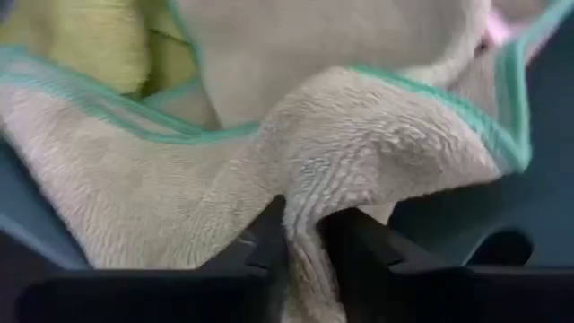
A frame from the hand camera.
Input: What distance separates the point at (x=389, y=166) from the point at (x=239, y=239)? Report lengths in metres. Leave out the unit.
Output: 0.052
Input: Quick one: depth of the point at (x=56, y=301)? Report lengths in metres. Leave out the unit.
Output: 0.033
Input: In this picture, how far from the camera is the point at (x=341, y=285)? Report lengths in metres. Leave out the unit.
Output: 0.087
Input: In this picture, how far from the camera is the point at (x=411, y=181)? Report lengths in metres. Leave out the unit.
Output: 0.096
